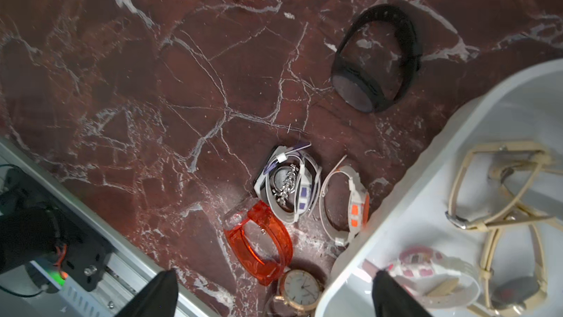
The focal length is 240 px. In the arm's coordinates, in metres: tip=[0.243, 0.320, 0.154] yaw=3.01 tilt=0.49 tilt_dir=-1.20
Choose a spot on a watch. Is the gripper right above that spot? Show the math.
Watch: pixel (298, 289)
Going straight down, the gripper lands at: (304, 207)
Error right in the image ≈ -0.006 m
Error up in the image ≈ -0.077 m
Image right, in the arm's axes = (cos(yaw), sin(yaw)) = (cos(3.01), sin(3.01)) = (-0.991, 0.131)
Image up, in the arm's axes = (-sin(yaw), cos(yaw)) = (-0.131, -0.991)
Move = error right × image right + error up × image up = -0.006 × (-0.991, 0.131) + (-0.077) × (-0.131, -0.991) = (0.016, 0.076) m
Target = tip + move = (0.243, 0.320) + (0.016, 0.076) = (0.259, 0.396) m
Length of the move = √(0.016² + 0.076²) = 0.078 m
Lined up (within 0.02 m)? 0.078 ≥ 0.02, so no
